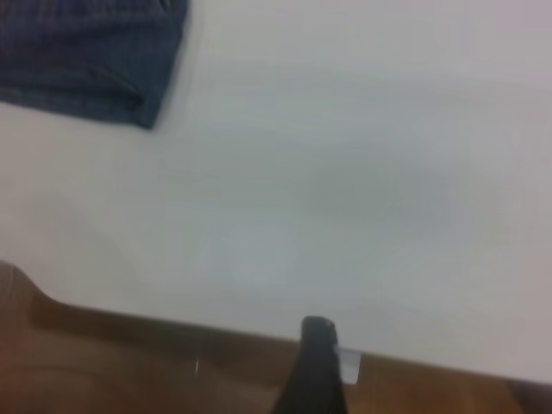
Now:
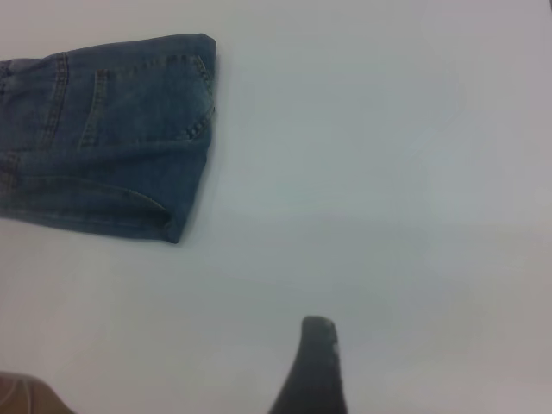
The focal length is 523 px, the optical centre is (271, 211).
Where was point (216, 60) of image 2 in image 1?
out of view
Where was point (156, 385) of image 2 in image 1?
[132, 270]
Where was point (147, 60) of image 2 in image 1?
out of view
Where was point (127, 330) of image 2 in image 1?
[101, 217]
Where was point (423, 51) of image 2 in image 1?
out of view
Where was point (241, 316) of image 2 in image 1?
[216, 206]
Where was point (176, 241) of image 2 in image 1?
[149, 127]
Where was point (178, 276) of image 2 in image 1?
[152, 164]
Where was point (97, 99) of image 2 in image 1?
out of view
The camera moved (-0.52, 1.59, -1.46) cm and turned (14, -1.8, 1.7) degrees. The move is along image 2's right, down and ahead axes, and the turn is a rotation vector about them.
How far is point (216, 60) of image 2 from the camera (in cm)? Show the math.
Match in image 1: out of view, so can't triangulate
Depth by eye ≈ 61.3 cm
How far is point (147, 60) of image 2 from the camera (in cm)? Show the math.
Match in image 1: out of view, so can't triangulate
Depth by eye ≈ 60.8 cm
